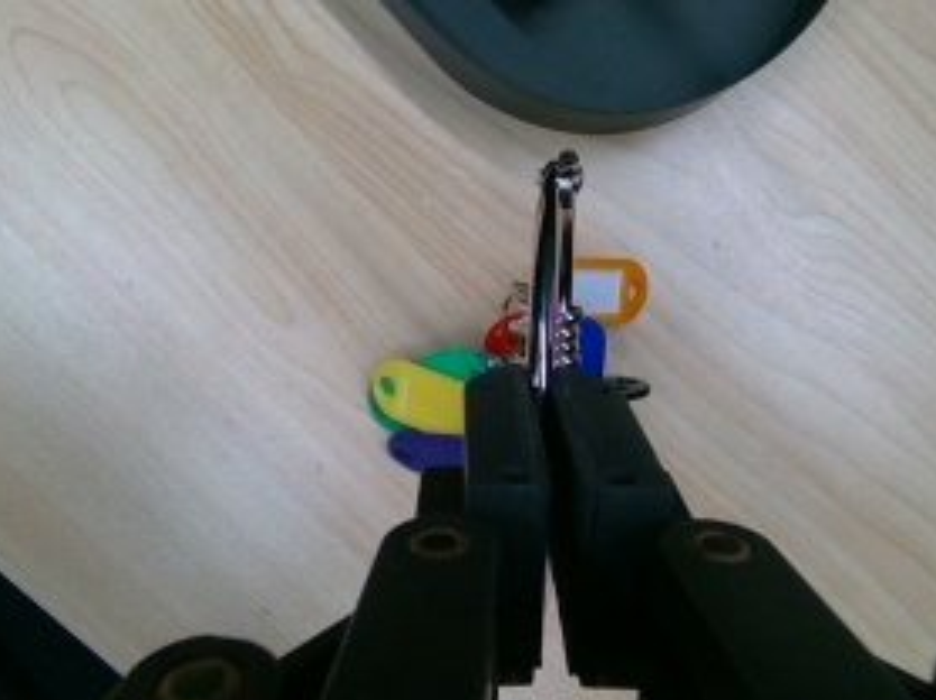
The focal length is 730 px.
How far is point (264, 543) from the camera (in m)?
0.258
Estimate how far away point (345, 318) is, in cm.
24.8
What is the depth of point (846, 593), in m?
0.275
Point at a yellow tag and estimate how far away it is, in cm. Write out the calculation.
Position in the image: (415, 395)
Edge pixels: (411, 424), (428, 373)
Apparent span = √((428 − 411)² + (424 − 373)²) = 54 px
Actual span ≈ 1.8 cm
Depth = focal length × actual span ÷ apparent span = 730 × 1.8 ÷ 54 = 24.3 cm
